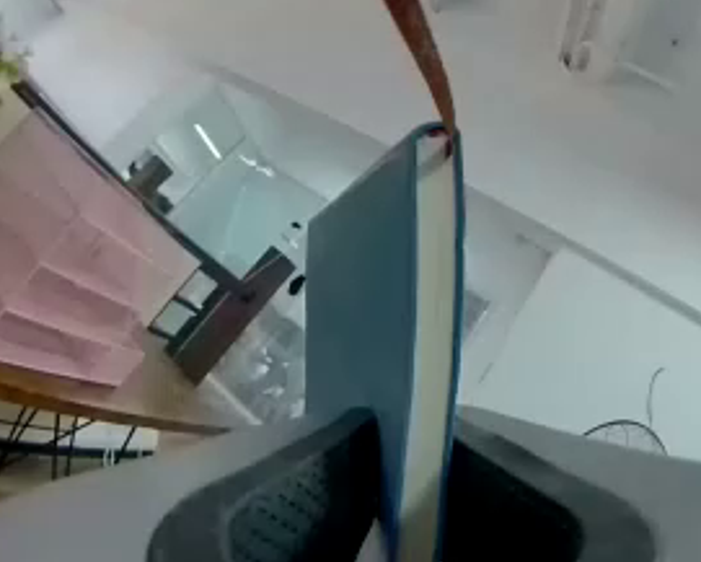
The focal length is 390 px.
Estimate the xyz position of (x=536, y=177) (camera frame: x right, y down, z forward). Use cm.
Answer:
(102.9, -55.6, 195.2)

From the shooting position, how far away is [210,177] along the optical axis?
4.36 metres

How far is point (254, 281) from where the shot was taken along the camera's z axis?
2.08 meters

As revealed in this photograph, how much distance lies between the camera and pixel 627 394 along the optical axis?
1602 mm

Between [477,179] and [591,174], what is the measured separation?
2.159 ft

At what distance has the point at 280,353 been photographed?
3990 millimetres

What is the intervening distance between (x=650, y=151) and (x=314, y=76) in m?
2.33

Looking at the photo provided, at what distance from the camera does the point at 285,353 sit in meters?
3.98

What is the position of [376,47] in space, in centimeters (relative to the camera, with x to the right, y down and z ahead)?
(16.6, -172.7, 257.7)

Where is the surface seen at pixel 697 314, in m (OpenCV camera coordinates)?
(1.699, 0.232, 1.529)

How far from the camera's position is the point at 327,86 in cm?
253.9

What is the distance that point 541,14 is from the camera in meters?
2.15

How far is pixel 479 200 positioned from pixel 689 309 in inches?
49.39

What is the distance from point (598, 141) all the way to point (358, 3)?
7.530 feet

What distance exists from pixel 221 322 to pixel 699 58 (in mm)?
3191

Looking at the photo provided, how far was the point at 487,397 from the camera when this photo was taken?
1.86 m

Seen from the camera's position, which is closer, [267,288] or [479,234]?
[267,288]

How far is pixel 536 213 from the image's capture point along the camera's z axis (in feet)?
6.19

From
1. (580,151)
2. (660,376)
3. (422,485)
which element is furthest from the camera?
(580,151)

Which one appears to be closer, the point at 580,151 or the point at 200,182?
the point at 580,151

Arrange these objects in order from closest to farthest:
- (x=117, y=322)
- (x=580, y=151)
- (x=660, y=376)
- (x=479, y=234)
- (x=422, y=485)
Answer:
(x=422, y=485) → (x=117, y=322) → (x=660, y=376) → (x=580, y=151) → (x=479, y=234)

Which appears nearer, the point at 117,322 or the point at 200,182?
the point at 117,322

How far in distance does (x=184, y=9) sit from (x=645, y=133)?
174.31 inches
